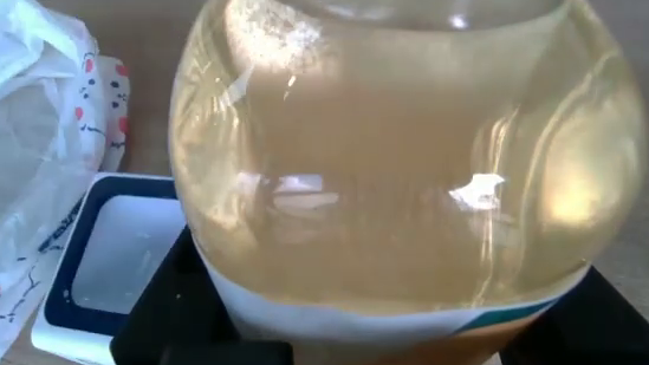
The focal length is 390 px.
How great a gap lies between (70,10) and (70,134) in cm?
26.9

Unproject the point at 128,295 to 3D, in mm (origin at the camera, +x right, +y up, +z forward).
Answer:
(-105, -61, 207)

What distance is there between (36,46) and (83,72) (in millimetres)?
60

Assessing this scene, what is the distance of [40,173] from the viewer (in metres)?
0.290

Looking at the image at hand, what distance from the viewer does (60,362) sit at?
0.251 meters

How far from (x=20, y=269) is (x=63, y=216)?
41 mm

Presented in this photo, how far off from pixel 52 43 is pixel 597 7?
1.572ft

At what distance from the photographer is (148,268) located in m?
0.213

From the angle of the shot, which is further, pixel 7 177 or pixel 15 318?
pixel 7 177

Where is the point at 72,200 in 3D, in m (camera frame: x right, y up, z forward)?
(-0.181, -0.013, 0.275)

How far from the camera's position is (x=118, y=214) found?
23.0 centimetres

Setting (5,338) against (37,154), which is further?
(37,154)

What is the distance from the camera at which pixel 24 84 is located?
1.187 ft

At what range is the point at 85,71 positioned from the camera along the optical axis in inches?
12.34

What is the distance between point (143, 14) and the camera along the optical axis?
44.4 centimetres

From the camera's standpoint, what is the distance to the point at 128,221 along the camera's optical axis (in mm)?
227

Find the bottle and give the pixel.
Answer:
(404, 167)

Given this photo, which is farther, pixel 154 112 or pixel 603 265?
pixel 154 112
